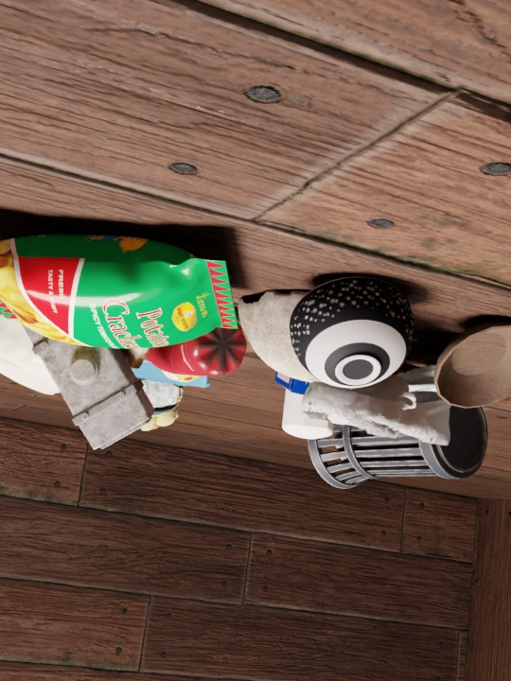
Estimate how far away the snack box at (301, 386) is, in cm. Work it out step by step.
Edges: (276, 382), (432, 379)
Real span ≈ 21.2 cm
Span in pixels = √((432 − 276)² + (382 − 379)²) = 156 px
Focal length ≈ 870 px
Distance = focal length × real span ÷ span in pixels = 870 × 21.2 ÷ 156 = 118.2 cm
